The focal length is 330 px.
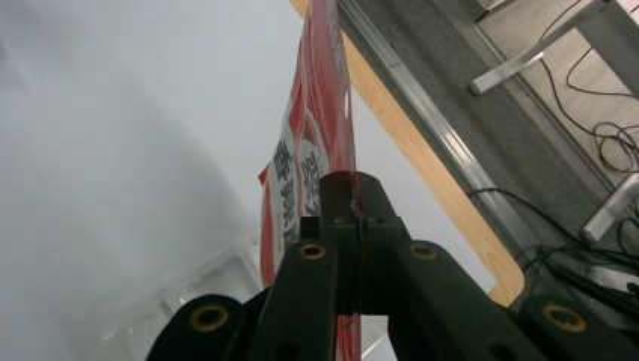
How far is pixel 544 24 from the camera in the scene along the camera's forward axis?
166.1 cm

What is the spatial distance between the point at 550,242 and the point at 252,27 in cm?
139.3

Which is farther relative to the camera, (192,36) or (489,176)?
(489,176)

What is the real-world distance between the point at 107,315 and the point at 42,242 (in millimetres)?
95

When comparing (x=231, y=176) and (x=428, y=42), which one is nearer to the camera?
(x=231, y=176)

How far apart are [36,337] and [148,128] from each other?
226 mm

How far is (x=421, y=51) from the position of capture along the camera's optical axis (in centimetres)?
140.2

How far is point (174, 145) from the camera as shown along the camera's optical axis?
378 mm

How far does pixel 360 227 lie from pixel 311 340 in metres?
0.038

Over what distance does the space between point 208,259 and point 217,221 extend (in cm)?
4.2

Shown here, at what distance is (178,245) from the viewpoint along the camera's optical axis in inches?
13.74

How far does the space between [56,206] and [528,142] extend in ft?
5.265

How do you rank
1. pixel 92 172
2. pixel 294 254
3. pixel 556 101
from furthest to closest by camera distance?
pixel 556 101 → pixel 92 172 → pixel 294 254

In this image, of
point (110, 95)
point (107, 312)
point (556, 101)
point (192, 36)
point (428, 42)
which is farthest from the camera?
point (556, 101)

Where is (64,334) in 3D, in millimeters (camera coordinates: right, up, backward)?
(-237, -144, -302)

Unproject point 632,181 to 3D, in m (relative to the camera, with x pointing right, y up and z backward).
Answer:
(1.385, -0.005, -1.440)

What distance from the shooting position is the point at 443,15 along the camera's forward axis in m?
1.497

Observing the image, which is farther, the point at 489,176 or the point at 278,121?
the point at 489,176

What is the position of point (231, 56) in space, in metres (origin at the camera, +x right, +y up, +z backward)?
(-0.115, 0.163, -0.430)

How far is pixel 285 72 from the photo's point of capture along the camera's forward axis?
44.4 cm

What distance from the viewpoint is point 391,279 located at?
0.247 feet

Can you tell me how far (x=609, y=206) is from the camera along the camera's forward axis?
4.517 feet

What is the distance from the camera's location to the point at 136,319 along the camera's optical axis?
0.320 meters
